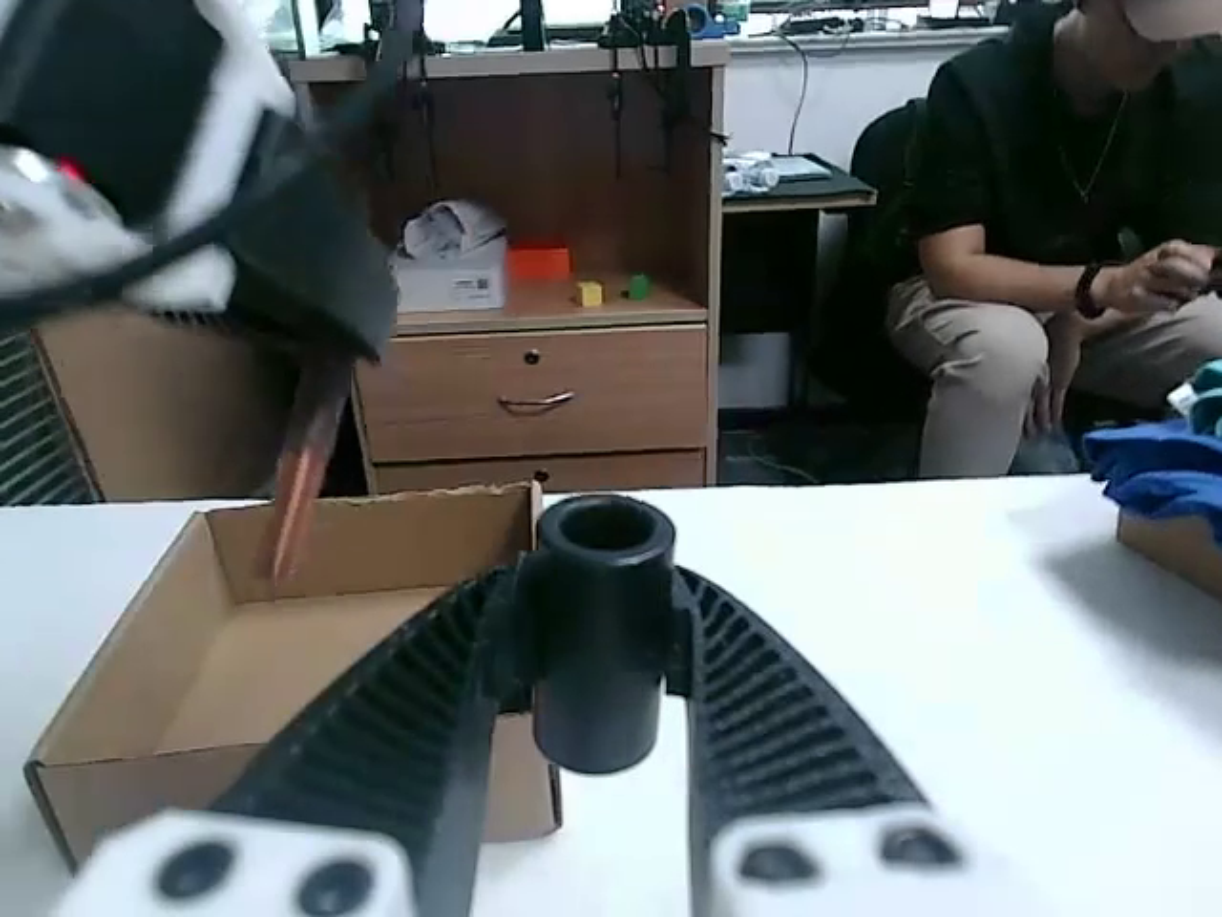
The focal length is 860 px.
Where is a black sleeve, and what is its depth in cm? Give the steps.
Pixel: (951, 190)
Endpoints: (950, 62), (950, 228)
Apparent size = 228 - 62 = 166 px
Physical size: about 23.9 cm
Distance = focal length * physical size / apparent size = 860 * 23.9 / 166 = 123.8 cm
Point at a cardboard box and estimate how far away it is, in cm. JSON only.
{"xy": [210, 663], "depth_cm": 34.9}
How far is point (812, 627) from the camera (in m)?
0.35
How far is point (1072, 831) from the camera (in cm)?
26.3
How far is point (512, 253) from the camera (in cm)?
124.6
